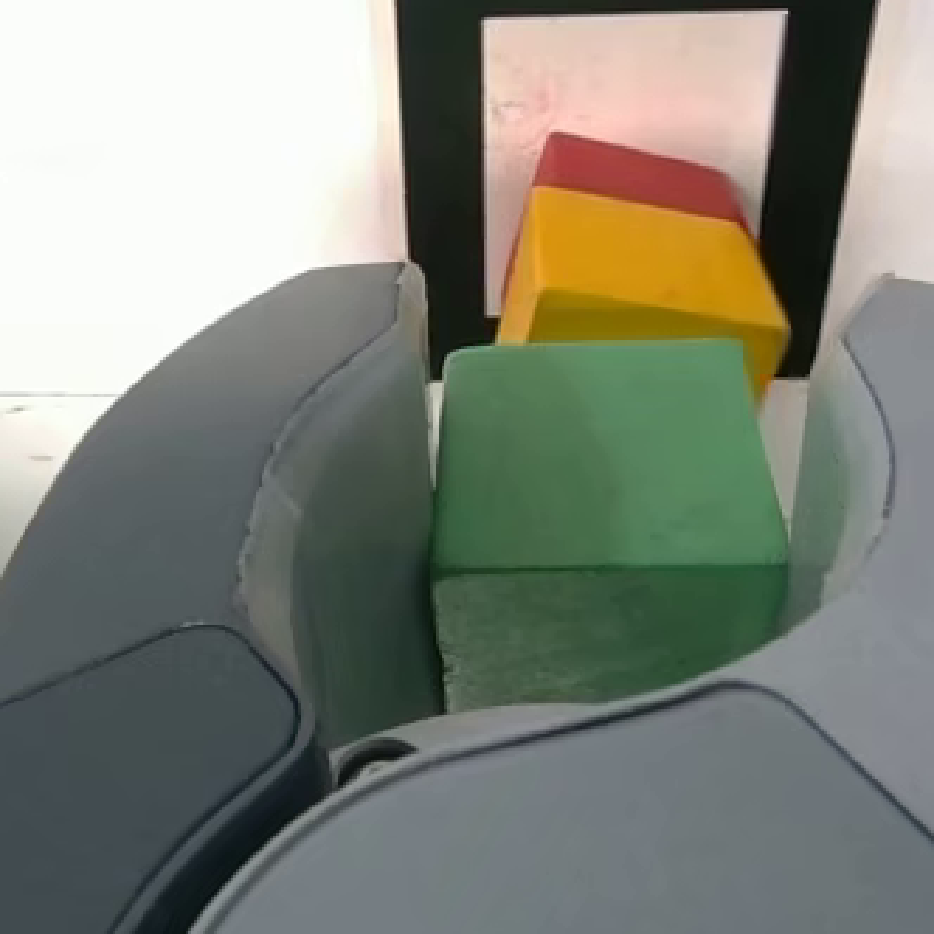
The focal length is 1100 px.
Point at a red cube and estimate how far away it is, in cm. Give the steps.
Pixel: (640, 178)
Opposite edges: (540, 158), (741, 200)
Size in pixels = √((741 − 540)² + (200 − 158)²) = 205 px
Actual size ≈ 4.4 cm
Distance from the camera = focal length × actual size / size in pixels = 1100 × 4.4 / 205 = 23.6 cm
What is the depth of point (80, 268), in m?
0.262
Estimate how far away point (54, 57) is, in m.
0.235
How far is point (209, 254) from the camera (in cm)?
25.9
